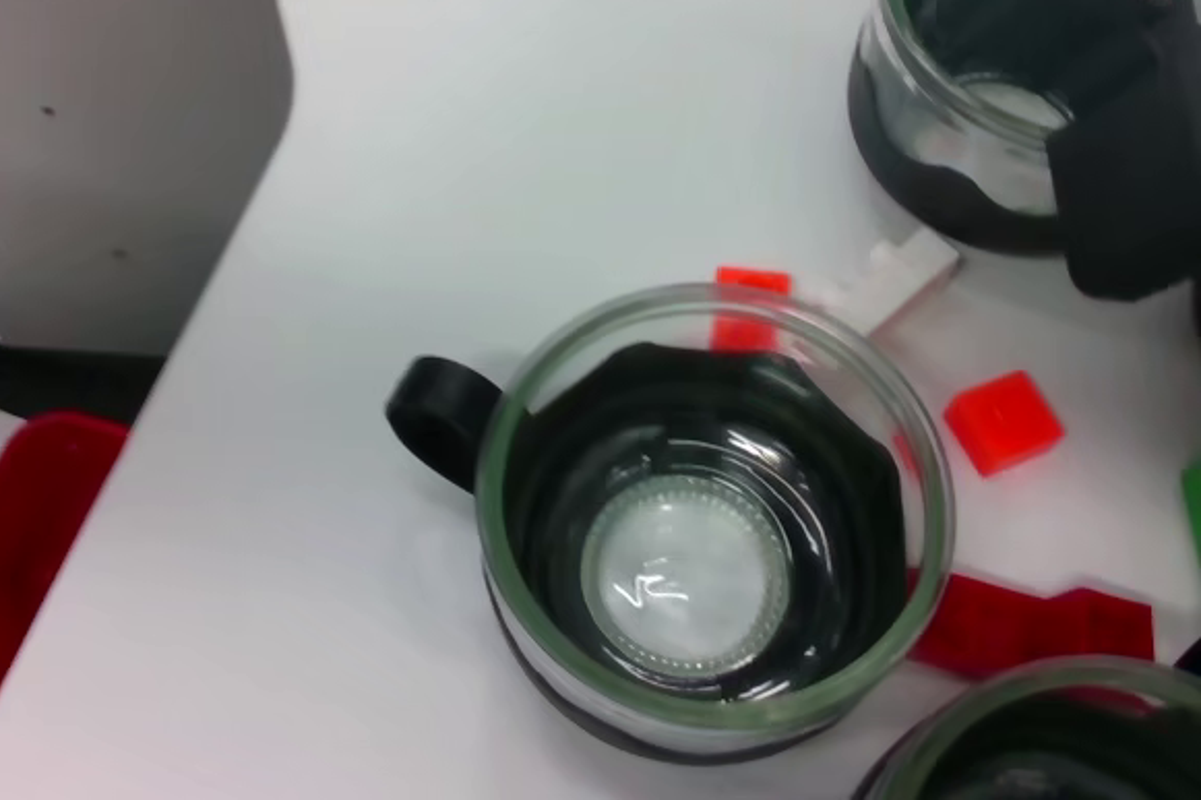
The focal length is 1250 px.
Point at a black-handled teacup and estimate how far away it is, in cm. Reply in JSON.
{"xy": [710, 519], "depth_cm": 23.8}
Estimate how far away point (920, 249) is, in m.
0.26
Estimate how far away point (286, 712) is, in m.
0.22
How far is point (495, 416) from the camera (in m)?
0.21
